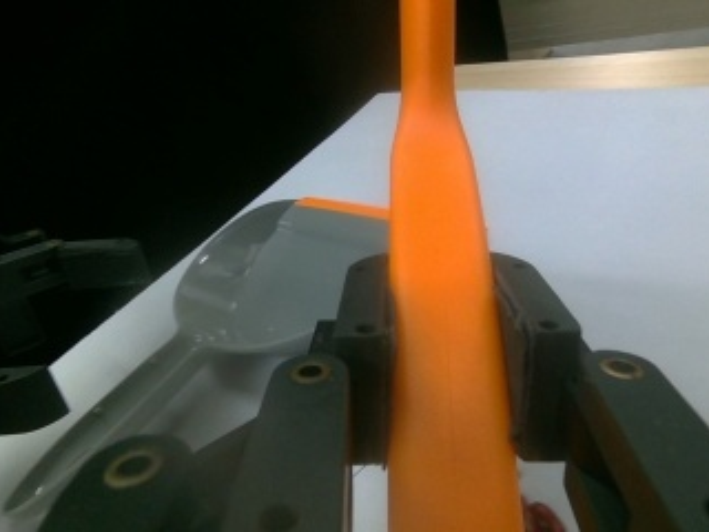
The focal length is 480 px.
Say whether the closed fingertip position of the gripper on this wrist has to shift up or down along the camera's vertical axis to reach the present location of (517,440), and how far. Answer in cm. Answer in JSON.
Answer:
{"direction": "down", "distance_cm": 2.2}

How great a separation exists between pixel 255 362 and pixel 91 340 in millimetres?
177

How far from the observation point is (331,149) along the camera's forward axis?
1.527ft

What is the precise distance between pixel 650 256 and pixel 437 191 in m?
0.18

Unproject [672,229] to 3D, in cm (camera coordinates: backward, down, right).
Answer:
(-22.2, -1.8, 15.5)

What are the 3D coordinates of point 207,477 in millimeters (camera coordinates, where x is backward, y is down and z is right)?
(-63, 27, -19)

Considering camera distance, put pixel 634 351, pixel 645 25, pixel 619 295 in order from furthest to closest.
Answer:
pixel 645 25, pixel 619 295, pixel 634 351

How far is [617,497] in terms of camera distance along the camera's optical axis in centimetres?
5.9

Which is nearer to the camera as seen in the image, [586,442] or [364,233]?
[586,442]

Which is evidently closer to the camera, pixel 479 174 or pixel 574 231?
pixel 574 231

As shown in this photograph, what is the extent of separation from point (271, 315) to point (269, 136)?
0.55 metres

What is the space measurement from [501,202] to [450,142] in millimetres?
210

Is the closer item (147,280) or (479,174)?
(147,280)

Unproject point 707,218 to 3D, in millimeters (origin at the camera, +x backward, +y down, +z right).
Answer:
(-217, -23, 169)

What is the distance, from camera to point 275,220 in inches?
15.08

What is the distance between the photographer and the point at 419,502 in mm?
70

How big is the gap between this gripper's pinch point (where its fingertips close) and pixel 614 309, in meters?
0.14

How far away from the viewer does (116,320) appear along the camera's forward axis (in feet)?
1.28

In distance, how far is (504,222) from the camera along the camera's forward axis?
27.9 cm

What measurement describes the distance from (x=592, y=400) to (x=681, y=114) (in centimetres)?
29.8

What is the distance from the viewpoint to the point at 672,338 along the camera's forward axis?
0.18 meters

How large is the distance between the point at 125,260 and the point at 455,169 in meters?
0.20

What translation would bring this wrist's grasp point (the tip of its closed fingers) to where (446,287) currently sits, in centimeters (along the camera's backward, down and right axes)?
(2.6, -0.2, -0.1)

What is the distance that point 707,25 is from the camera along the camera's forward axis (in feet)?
3.60

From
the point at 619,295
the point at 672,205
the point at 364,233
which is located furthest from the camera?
the point at 364,233

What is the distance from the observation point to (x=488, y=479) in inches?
2.82

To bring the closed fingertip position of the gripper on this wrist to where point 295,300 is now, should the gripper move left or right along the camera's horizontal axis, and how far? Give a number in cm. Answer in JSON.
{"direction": "left", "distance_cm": 5.4}
